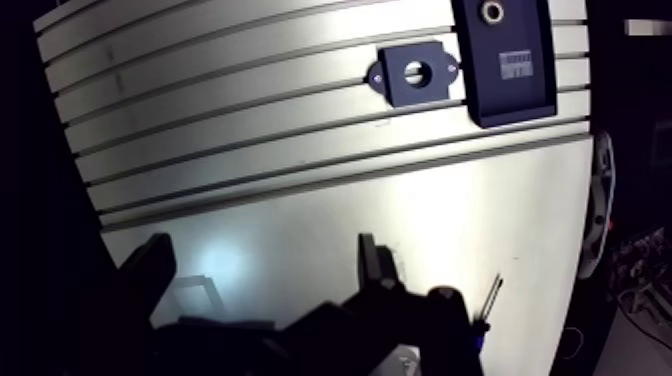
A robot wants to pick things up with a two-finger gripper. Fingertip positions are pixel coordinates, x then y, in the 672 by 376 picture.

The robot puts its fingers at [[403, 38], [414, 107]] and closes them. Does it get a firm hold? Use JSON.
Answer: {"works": true}

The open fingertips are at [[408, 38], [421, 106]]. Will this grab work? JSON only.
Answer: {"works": true}

